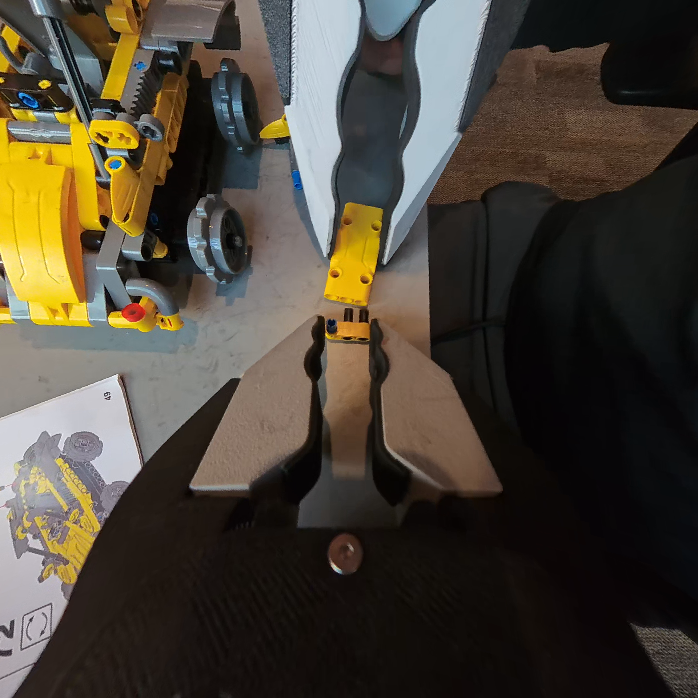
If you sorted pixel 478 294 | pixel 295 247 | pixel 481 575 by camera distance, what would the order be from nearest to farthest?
pixel 481 575 < pixel 295 247 < pixel 478 294

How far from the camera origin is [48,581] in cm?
12.1

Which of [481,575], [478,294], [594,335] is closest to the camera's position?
[481,575]

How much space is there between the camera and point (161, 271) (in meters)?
0.16

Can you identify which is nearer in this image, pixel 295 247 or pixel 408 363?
pixel 408 363

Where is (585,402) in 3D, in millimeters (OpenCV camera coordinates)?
(155, 35, 191)

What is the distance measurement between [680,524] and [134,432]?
0.29 m

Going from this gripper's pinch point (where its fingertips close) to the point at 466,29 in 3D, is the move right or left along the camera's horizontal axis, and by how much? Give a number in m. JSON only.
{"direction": "right", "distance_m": 0.042}

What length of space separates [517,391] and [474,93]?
0.651 feet

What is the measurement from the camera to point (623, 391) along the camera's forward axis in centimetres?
17.2

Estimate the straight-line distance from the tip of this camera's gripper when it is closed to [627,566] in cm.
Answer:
24.8

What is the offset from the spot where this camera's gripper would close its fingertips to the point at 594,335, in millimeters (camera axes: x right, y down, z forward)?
(157, 6, 35)

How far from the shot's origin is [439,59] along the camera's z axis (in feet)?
0.36

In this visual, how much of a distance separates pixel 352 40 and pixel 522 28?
0.21 meters

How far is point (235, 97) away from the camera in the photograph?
14.6cm

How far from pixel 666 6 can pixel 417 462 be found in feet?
1.21

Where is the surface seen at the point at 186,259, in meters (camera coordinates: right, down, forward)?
(-0.089, -0.049, 0.161)

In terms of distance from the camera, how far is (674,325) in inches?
5.96

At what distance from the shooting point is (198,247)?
0.409 ft

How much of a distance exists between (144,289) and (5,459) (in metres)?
0.10

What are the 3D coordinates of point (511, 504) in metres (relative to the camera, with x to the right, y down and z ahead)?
(0.034, 0.032, 0.061)

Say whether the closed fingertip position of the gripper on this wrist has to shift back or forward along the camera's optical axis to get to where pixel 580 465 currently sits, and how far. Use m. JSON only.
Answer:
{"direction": "forward", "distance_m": 0.046}

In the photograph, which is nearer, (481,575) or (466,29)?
(481,575)

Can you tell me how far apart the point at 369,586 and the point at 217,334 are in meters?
0.14

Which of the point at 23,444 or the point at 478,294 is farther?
the point at 478,294

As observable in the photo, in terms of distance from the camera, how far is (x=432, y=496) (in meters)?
0.06

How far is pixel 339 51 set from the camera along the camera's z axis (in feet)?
0.35
